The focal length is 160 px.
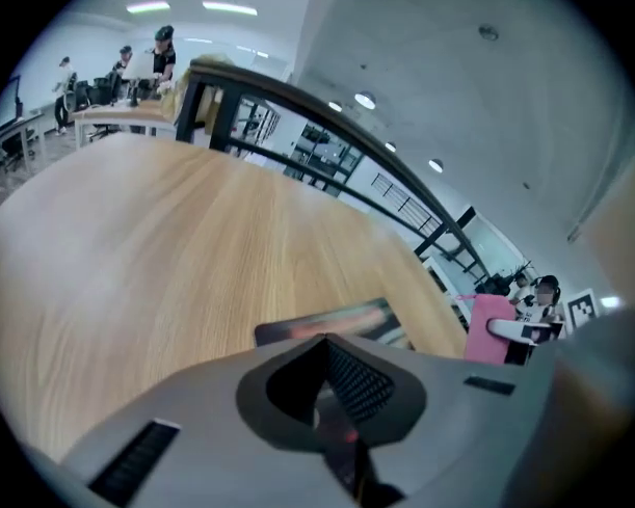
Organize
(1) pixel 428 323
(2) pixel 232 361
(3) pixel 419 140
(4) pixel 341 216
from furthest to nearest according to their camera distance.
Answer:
(3) pixel 419 140 > (4) pixel 341 216 > (1) pixel 428 323 > (2) pixel 232 361

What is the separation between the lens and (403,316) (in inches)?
10.53

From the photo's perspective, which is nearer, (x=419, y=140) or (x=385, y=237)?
(x=385, y=237)

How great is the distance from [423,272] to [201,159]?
0.768 meters

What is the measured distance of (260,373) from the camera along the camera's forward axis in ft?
0.198

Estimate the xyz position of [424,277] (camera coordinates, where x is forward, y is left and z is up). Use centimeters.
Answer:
(48.1, -37.6, -8.4)

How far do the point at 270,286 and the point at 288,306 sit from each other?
3.2cm

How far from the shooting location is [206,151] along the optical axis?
33.7 centimetres

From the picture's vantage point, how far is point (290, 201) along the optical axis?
1.177 ft

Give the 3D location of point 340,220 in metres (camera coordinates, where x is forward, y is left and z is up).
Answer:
(0.427, -0.063, 0.093)

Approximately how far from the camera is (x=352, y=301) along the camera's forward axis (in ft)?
0.756

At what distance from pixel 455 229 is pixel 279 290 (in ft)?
4.519

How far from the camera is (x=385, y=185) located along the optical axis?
6.093m

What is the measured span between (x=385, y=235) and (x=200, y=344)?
1.959ft

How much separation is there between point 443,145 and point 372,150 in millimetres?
5345

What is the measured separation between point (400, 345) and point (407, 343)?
0.075 feet

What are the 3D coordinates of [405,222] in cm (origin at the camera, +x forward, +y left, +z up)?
(87.6, -54.3, 19.4)

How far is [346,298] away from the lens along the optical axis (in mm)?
228

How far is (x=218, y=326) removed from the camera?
0.397 feet

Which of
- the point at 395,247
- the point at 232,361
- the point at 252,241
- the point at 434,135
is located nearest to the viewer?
the point at 232,361

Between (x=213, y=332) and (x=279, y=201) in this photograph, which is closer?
(x=213, y=332)

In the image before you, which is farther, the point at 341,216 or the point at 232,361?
the point at 341,216

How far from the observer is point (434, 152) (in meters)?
3.790
